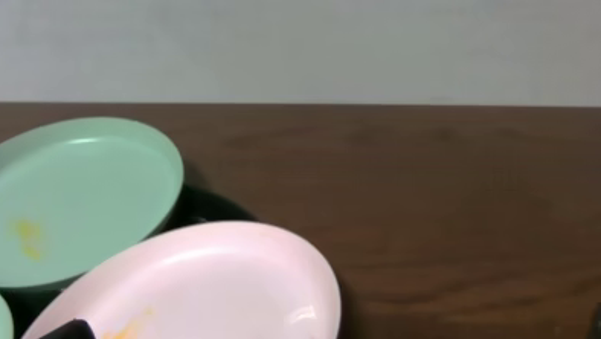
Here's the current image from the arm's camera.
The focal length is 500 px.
**depth from camera for the spot at [264, 35]
(in m) Just the number.**
0.57

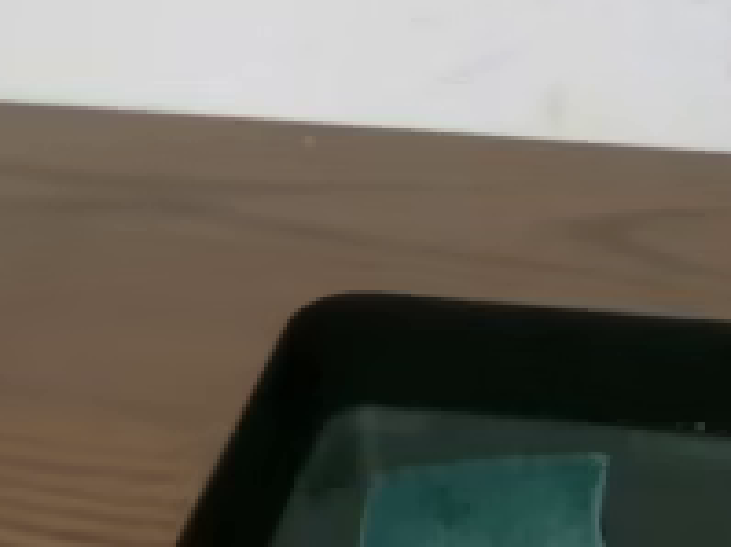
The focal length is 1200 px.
**depth from camera for the spot at [328, 490]
(in m) Just the number.**
0.37

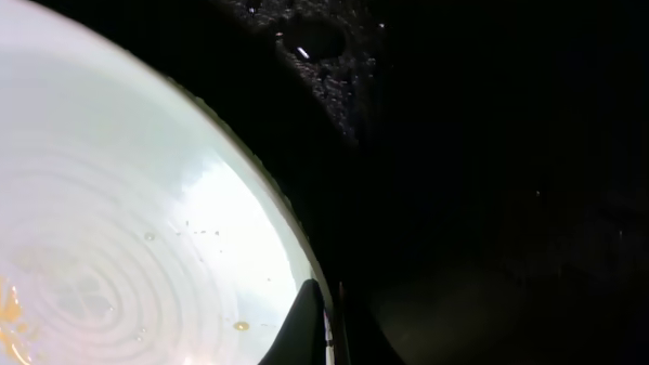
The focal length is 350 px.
**depth from camera for the spot at [313, 290]
(in m) Just the number.**
0.08

